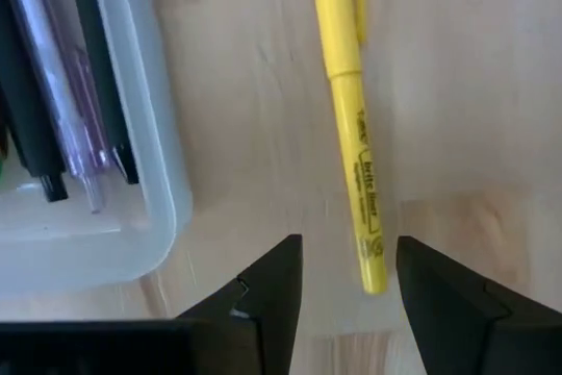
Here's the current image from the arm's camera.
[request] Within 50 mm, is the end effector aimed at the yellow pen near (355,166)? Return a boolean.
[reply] true
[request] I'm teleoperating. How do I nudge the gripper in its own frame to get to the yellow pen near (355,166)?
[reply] 1 mm right, 26 mm up, 7 mm forward
